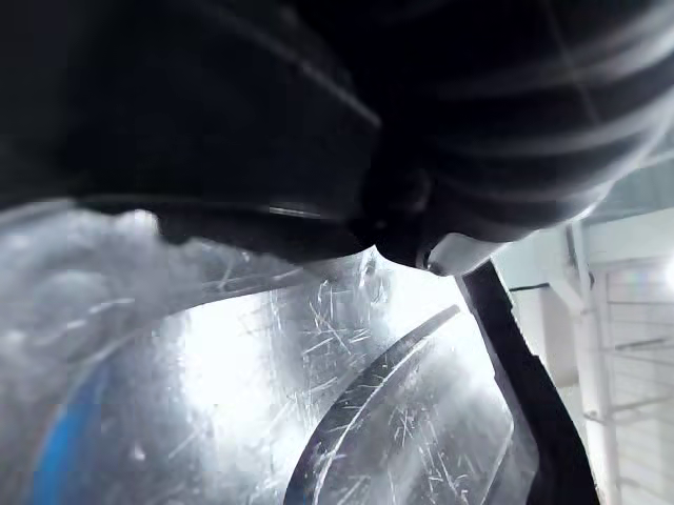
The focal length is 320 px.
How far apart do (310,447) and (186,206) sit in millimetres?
78

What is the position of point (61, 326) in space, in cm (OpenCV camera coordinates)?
(-5.9, 1.3, 6.6)

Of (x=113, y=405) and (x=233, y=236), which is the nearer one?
(x=113, y=405)

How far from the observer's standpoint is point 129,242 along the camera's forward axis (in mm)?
77

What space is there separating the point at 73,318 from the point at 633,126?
4.21 inches

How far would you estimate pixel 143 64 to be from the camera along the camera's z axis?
69 mm

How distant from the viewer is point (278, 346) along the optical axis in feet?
0.310

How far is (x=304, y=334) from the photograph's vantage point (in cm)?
10.1

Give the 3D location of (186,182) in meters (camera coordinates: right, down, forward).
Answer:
(-0.041, -0.021, 0.083)

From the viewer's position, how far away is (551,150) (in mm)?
52

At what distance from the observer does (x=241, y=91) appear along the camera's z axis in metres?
0.076

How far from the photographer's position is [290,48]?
0.231 feet

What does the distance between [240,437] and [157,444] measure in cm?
1.9

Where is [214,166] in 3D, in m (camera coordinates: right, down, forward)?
(-0.034, -0.025, 0.084)

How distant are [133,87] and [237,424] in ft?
0.278

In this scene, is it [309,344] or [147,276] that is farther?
[309,344]

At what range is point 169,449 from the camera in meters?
0.076

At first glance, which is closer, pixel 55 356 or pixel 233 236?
pixel 55 356

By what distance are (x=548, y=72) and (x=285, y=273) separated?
7.9 centimetres

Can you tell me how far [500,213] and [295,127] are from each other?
0.054m

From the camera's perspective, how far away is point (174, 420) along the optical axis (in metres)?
0.076
